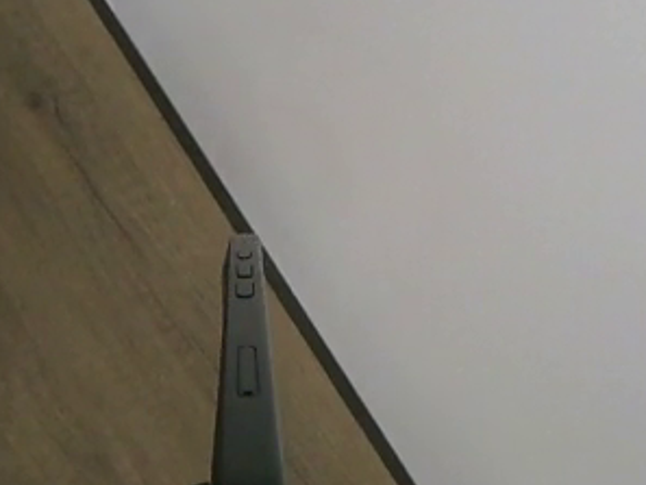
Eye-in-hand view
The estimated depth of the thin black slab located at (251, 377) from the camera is 11.6 cm.
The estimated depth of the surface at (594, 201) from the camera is 47.2 cm.
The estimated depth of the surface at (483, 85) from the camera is 48.0 cm.
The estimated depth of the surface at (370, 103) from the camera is 51.4 cm.
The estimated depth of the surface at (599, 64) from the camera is 45.0 cm.
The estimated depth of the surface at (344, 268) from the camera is 55.5 cm.
